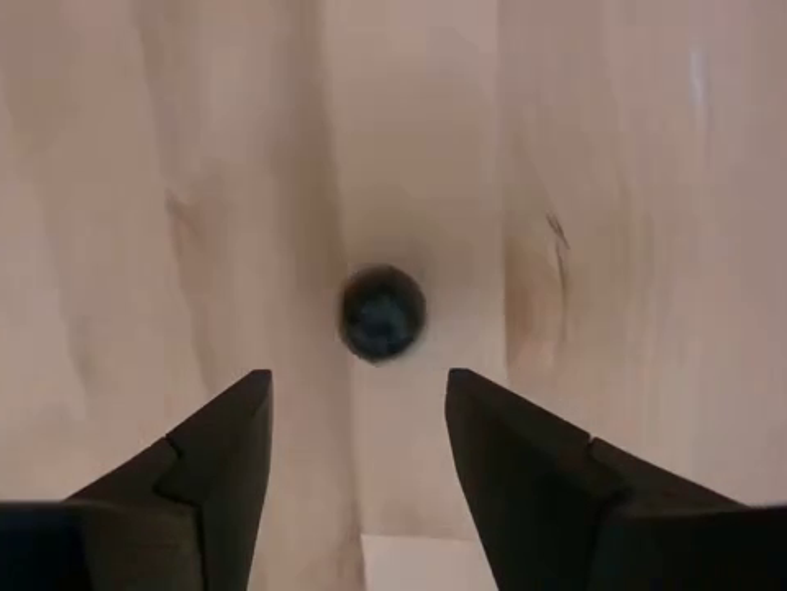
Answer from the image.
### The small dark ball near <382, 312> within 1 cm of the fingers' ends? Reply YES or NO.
NO

